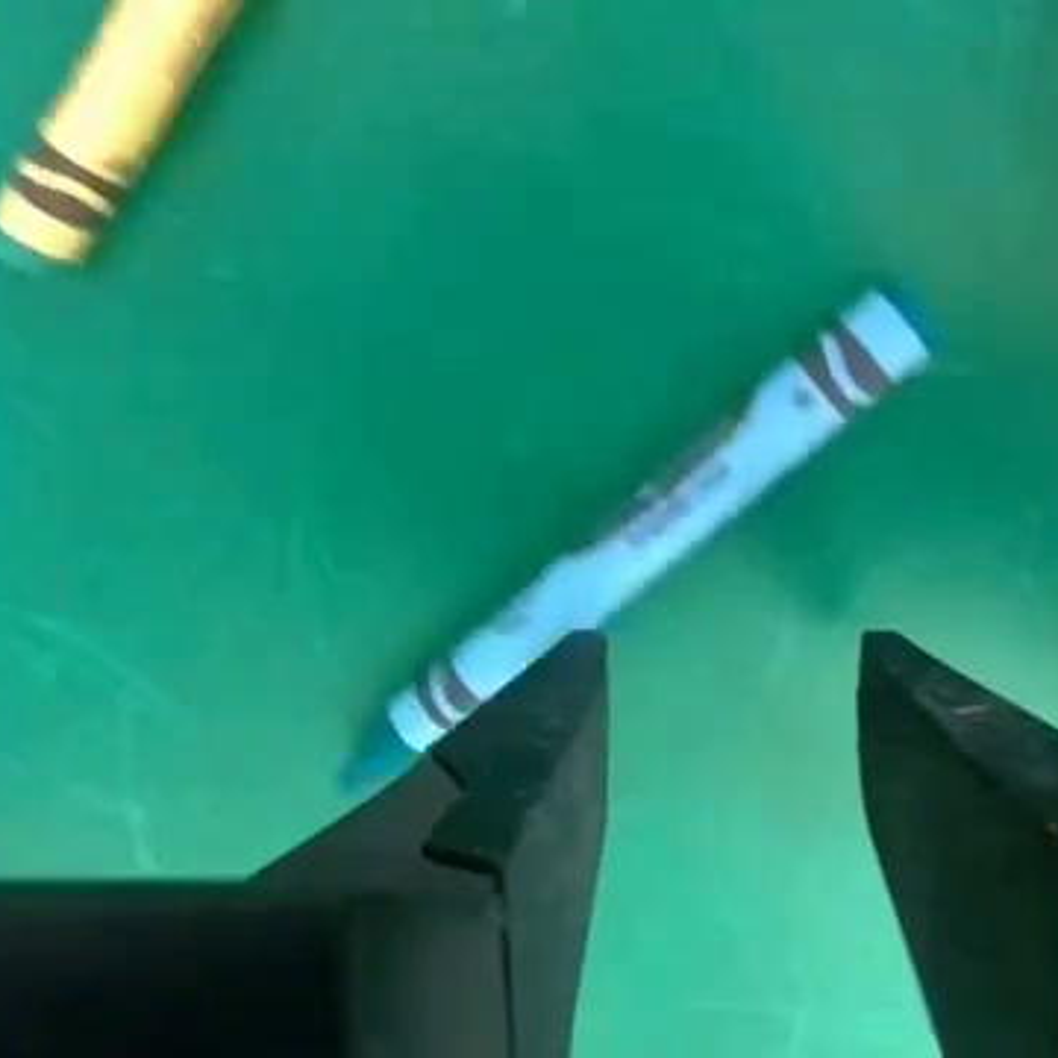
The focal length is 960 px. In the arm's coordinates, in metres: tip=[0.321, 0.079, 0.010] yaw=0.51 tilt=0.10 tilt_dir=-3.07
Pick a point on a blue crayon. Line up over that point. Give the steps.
Blue crayon: pixel (653, 530)
Going straight down, the gripper lands at: (750, 639)
Offset right in the picture ≈ -0.011 m
Offset up in the picture ≈ 0.014 m
Picture right, in the arm's axes = (cos(yaw), sin(yaw)) = (cos(0.51), sin(0.51)) = (0.873, 0.488)
Picture up, in the arm's axes = (-sin(yaw), cos(yaw)) = (-0.488, 0.873)
Move = offset right × picture right + offset up × picture up = -0.011 × (0.873, 0.488) + 0.014 × (-0.488, 0.873) = (-0.016, 0.007) m
Goal = tip + move = (0.321, 0.079) + (-0.016, 0.007) = (0.305, 0.086) m
Distance to move = √((-0.016)² + 0.007²) = 0.017 m
Lined up before the move (within 0.02 m)? 0.017 < 0.02, so yes
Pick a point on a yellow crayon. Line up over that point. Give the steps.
Yellow crayon: pixel (124, 107)
Going straight down, the gripper lands at: (750, 639)
Offset right in the picture ≈ -0.067 m
Offset up in the picture ≈ 0.061 m
Picture right, in the arm's axes = (cos(yaw), sin(yaw)) = (cos(0.51), sin(0.51)) = (0.873, 0.488)
Picture up, in the arm's axes = (-sin(yaw), cos(yaw)) = (-0.488, 0.873)
Move = offset right × picture right + offset up × picture up = -0.067 × (0.873, 0.488) + 0.061 × (-0.488, 0.873) = (-0.088, 0.021) m
Goal = tip + move = (0.321, 0.079) + (-0.088, 0.021) = (0.233, 0.100) m
Distance to move = √((-0.088)² + 0.021²) = 0.090 m
Lined up before the move (within 0.02 m)? 0.090 ≥ 0.02, so no
